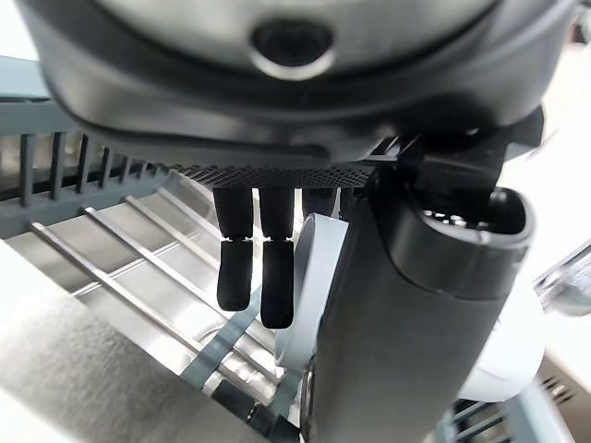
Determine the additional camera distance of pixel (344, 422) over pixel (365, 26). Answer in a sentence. Along the optical axis, pixel (344, 422) lies beyond pixel (365, 26) by 3.9 cm.
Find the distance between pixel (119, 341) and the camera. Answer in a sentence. From the viewpoint of this photo, pixel (119, 341) is 9.0 cm away.
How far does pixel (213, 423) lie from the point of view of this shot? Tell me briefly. The distance between the lens and pixel (213, 423) is 9.7 cm.
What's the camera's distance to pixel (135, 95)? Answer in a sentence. The distance between the camera and pixel (135, 95) comes out to 5.0 cm.
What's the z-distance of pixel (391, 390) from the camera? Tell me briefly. The depth of pixel (391, 390) is 7.1 cm.
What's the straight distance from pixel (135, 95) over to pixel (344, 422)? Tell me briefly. From pixel (135, 95) to pixel (344, 422) it is 9.6 cm.
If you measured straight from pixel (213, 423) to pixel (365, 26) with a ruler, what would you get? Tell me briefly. The 3D distance between pixel (213, 423) and pixel (365, 26) comes to 11.9 cm.
